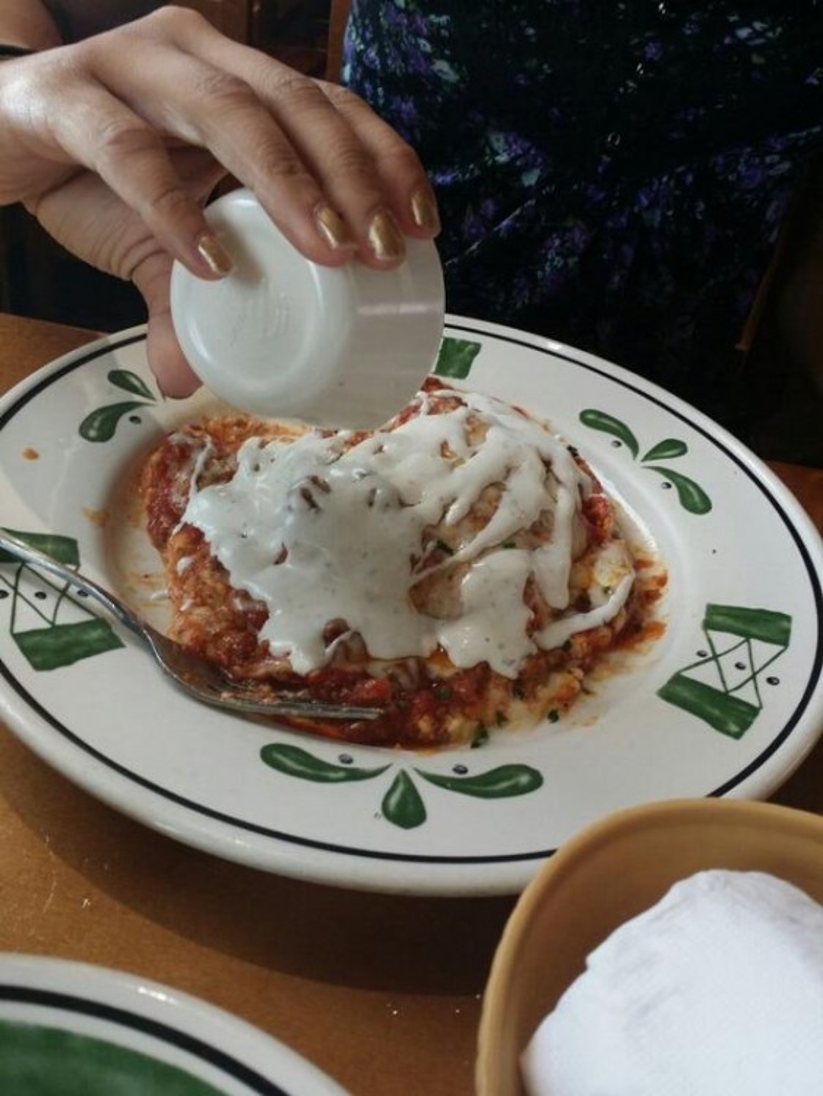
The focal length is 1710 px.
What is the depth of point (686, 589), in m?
0.590
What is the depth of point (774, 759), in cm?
49.6
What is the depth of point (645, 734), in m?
0.512
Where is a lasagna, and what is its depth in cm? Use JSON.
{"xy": [395, 564], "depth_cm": 55.5}
